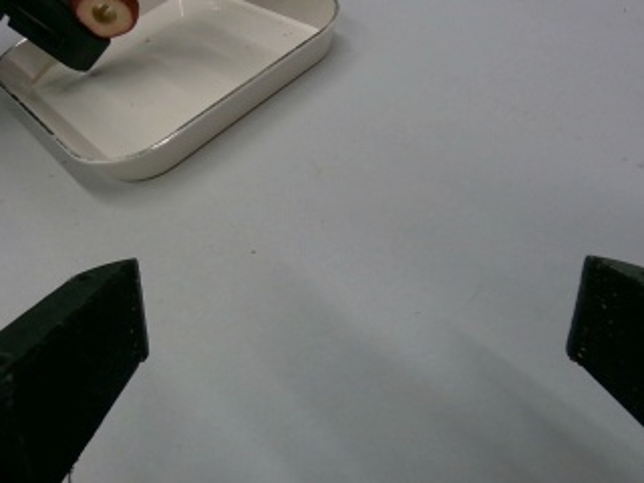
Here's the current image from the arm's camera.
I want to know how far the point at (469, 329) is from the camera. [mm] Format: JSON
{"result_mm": 130}
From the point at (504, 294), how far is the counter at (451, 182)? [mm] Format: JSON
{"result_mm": 49}
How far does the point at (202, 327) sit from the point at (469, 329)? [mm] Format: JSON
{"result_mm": 84}
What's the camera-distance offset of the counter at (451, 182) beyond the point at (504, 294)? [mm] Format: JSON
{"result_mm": 29}
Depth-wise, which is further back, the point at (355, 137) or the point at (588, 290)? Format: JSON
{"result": "point at (355, 137)"}
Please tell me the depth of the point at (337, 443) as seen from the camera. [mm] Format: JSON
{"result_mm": 117}
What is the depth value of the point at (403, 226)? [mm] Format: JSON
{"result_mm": 155}
